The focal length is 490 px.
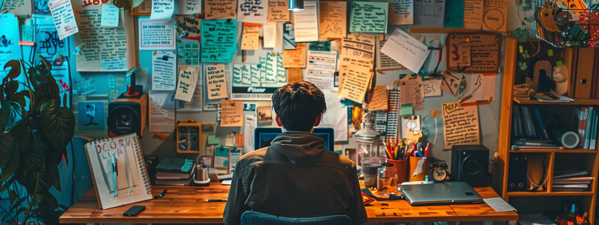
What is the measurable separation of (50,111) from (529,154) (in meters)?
2.75

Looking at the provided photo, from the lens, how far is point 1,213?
3.04 m

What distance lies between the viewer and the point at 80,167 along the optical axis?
306 centimetres

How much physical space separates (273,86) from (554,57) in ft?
5.63

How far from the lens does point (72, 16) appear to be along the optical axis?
9.36 ft

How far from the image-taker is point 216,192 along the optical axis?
9.36 ft

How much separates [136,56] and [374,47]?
1.45 m

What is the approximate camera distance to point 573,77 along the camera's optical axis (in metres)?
2.82

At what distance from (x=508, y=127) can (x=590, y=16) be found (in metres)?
0.73

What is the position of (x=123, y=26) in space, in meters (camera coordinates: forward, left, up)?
(2.91, 1.06, 0.51)

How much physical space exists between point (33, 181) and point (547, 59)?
3027 millimetres

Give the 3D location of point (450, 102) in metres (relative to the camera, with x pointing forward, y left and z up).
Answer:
(3.05, -0.95, 0.06)

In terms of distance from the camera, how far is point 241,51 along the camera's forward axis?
298cm

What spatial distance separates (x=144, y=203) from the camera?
2650 millimetres

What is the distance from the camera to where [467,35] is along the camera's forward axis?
296cm

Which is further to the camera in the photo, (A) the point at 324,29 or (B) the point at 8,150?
(A) the point at 324,29

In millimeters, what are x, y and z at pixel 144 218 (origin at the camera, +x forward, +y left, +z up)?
(2434, 773, -531)

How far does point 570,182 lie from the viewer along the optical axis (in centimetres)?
292

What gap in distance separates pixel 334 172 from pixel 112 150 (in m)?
1.55

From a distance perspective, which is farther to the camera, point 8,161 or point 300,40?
point 300,40

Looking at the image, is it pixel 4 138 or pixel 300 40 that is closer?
pixel 4 138
